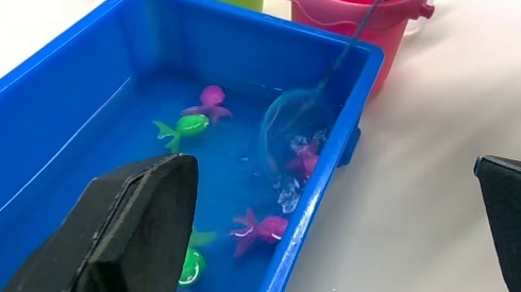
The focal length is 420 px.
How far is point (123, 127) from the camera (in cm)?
28.1
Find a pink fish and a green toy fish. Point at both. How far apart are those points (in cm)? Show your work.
Pink fish: at (269, 232), depth ≈ 23.2 cm
Green toy fish: at (191, 125), depth ≈ 28.0 cm
Difference across the image ≈ 8.8 cm
Depth difference = 28.0 - 23.2 = 4.8 cm
Distance = √(difference across the image² + depth difference²) = √(8.8² + 4.8²) = 10.0 cm
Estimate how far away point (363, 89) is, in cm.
22.9
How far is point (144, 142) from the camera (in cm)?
27.6
